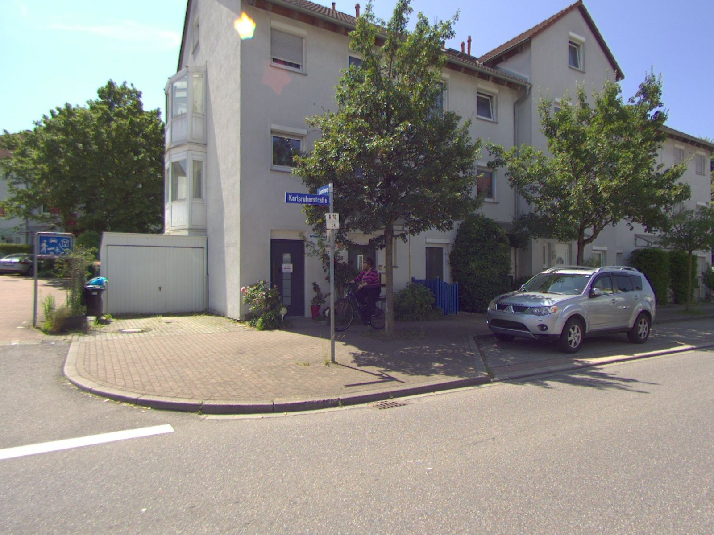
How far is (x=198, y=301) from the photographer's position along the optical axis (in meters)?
14.3

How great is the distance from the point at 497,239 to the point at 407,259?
3449 millimetres

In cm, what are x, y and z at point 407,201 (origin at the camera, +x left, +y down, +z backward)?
(-99, -124, -868)

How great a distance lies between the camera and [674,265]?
21225mm

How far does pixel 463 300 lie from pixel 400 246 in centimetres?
279

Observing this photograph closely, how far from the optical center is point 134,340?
813 centimetres

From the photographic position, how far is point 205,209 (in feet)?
47.1

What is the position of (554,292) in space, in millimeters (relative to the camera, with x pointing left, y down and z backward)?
(-4024, 483, -9122)

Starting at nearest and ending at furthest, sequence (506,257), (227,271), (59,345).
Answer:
(59,345) → (227,271) → (506,257)

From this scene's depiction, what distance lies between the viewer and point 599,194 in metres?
11.7

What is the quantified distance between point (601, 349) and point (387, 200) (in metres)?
5.15

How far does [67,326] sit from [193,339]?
3402mm

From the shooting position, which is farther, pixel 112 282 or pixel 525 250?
pixel 525 250

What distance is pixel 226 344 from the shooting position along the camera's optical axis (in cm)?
790

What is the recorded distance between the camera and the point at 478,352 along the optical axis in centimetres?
810

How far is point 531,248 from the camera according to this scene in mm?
16680

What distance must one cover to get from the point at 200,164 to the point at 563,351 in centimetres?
1199

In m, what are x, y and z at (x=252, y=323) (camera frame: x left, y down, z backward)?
(2.48, 1.26, -10.30)

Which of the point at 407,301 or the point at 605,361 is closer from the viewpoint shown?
the point at 605,361

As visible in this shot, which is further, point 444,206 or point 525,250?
point 525,250

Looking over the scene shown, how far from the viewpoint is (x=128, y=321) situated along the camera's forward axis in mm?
10678

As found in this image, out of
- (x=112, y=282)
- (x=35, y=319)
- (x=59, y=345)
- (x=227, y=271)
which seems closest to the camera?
(x=59, y=345)

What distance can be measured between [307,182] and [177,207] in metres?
5.90
